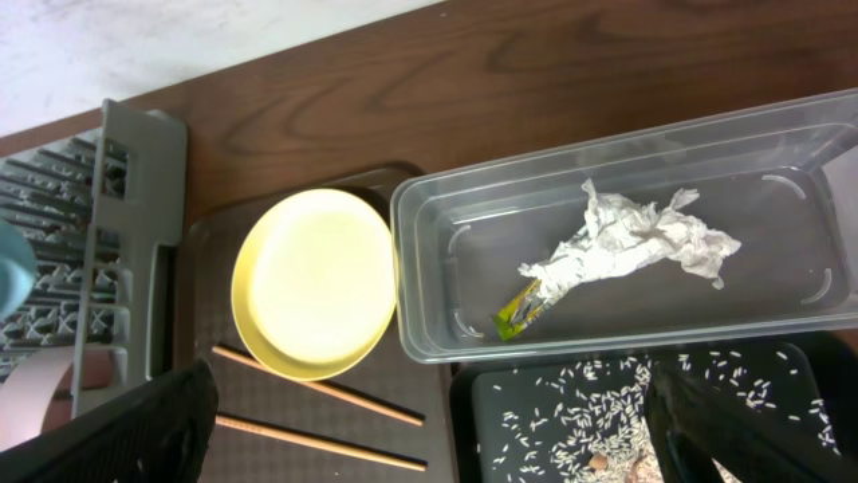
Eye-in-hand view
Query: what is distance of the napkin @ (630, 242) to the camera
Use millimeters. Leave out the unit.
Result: 313
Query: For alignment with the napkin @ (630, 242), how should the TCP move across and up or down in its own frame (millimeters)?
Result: 147 right and 60 down
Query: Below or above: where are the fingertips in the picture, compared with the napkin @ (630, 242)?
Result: below
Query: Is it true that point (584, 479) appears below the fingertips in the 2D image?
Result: yes
